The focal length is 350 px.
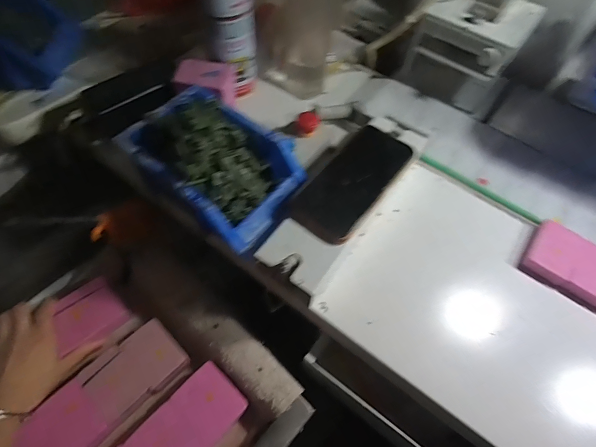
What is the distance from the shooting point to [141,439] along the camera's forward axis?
0.365m

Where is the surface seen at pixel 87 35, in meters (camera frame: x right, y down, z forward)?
(-0.336, -0.299, 0.561)

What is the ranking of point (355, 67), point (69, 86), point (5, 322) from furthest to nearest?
point (355, 67), point (69, 86), point (5, 322)

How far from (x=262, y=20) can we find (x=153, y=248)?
37.0cm

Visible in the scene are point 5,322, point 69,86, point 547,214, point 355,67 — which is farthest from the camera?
point 355,67

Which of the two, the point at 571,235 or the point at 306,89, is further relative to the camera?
the point at 306,89

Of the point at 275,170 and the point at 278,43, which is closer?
the point at 275,170

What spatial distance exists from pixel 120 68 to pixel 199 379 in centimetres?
46.9

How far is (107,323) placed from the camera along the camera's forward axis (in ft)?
1.468

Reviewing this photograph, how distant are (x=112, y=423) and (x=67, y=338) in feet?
0.380

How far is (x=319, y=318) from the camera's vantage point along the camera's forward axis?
370 mm

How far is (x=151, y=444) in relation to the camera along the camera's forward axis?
36.5cm

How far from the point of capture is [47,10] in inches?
19.36

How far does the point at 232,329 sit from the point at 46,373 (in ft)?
0.682

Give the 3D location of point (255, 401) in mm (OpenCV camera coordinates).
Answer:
(-48, 197, 384)

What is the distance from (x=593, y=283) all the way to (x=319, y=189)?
0.311 meters

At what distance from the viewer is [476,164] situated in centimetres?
47.4

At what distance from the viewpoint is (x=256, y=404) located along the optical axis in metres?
0.385

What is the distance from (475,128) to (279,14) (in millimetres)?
320

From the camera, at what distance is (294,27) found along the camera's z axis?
48.6 cm

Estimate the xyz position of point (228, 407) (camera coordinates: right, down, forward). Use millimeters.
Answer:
(-77, 205, 385)

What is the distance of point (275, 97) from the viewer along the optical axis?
0.543 metres

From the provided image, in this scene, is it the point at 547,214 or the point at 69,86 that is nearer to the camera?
the point at 547,214
